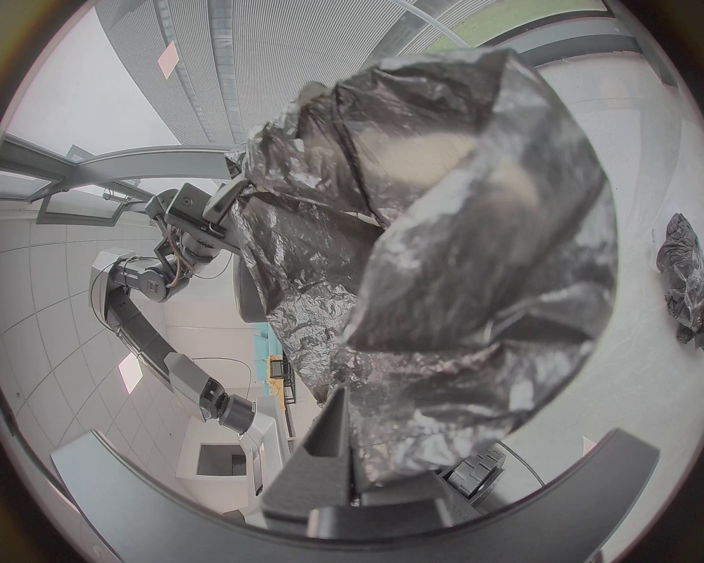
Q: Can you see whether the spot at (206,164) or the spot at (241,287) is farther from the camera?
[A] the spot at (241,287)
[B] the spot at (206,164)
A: [B]
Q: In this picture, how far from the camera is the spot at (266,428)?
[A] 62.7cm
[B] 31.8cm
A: [B]
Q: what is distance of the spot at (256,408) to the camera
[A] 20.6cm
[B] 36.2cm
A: [B]
